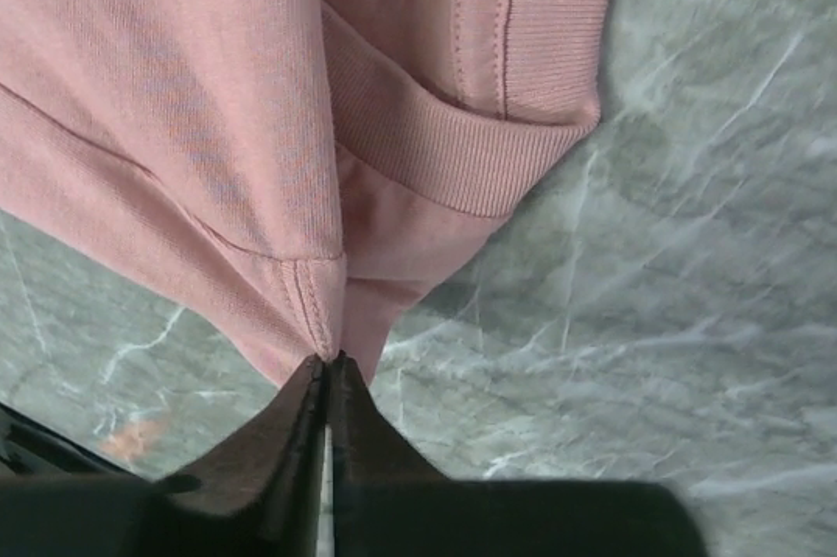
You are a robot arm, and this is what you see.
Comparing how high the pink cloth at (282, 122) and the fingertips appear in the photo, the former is higher.
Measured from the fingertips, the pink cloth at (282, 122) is 2.3 in away.
